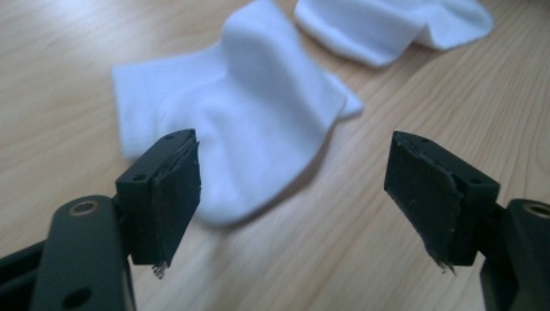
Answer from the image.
Now determine: the spot at pixel (x=214, y=275) or the spot at pixel (x=470, y=127), which is farther from the camera?
(a) the spot at pixel (x=214, y=275) (b) the spot at pixel (x=470, y=127)
-> (b) the spot at pixel (x=470, y=127)
what's the real distance the spot at pixel (x=51, y=198) to the spot at pixel (x=214, y=275)
(a) 9.3 cm (b) 19.4 cm (c) 4.5 cm (d) 2.2 cm
-> (a) 9.3 cm
Give me the range from the camera to the spot at pixel (x=468, y=92).
(a) 39.4 cm (b) 18.7 cm (c) 174.2 cm (d) 82.9 cm
-> (b) 18.7 cm
Depth of the spot at pixel (x=269, y=276) from the viewer?
(a) 45.5 cm (b) 24.2 cm (c) 12.8 cm (d) 85.8 cm
-> (c) 12.8 cm
Not the pixel distance, the real one: how far is the spot at pixel (x=470, y=127) from the spot at pixel (x=513, y=158)?
(a) 2.8 cm (b) 12.3 cm (c) 1.4 cm (d) 5.9 cm
-> (a) 2.8 cm
Estimate how far from the lens the spot at pixel (x=199, y=270) is.
(a) 25.8 cm (b) 12.8 cm
-> (b) 12.8 cm
In this picture, how far from the camera is the spot at pixel (x=513, y=158)?
(a) 16.3 cm (b) 7.9 cm
-> (a) 16.3 cm
